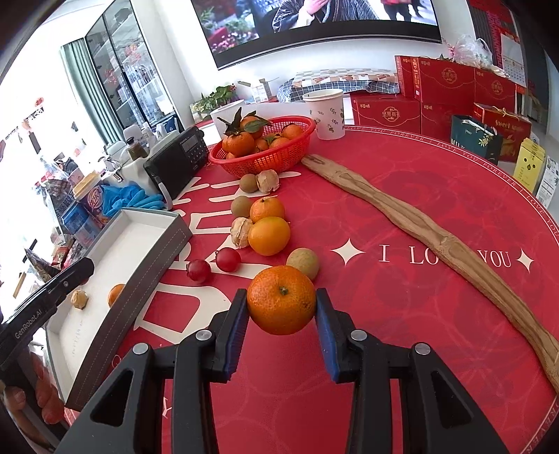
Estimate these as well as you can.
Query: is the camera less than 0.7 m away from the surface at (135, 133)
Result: Yes
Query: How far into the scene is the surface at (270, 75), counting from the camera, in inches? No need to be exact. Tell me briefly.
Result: The surface at (270, 75) lies at roughly 56 in from the camera.
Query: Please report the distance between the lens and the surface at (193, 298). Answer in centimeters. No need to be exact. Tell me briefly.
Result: The z-distance from the camera to the surface at (193, 298) is 19 cm.
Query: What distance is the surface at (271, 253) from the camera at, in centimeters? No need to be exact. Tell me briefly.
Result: Seen from the camera, the surface at (271, 253) lies at a depth of 19 cm.
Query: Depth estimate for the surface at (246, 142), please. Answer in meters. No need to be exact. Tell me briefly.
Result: The surface at (246, 142) is at a depth of 0.28 m.
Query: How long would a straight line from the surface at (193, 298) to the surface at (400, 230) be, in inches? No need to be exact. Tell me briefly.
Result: The surface at (400, 230) lies at a distance from the surface at (193, 298) of about 8 in.
